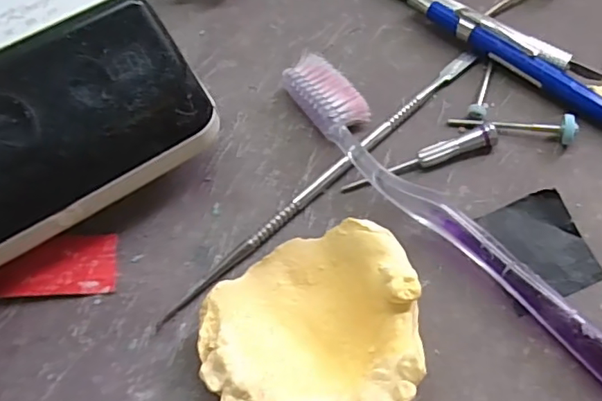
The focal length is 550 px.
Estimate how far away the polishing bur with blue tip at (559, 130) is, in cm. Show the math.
Opposite edges: (447, 125), (576, 118)
True size ~ 4.8 cm
Size in pixels = sqrt((576 - 447)**2 + (125 - 118)**2) = 129 px
Depth = focal length * true size / size in pixels = 550 * 4.8 / 129 = 20.5 cm
